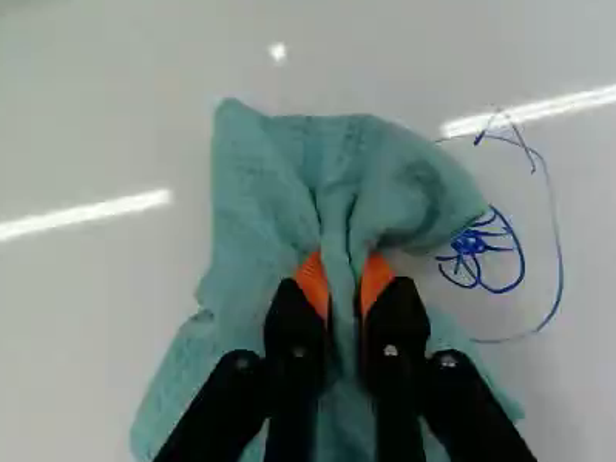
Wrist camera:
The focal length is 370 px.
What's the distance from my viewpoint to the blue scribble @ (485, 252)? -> 199 millimetres
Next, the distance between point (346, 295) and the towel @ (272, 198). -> 70 millimetres
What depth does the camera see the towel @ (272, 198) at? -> 200 millimetres
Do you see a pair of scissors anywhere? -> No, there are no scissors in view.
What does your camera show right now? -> A black gripper with orange tips is pinching a teal cloth over a glossy white surface that has blue pen marks on it.
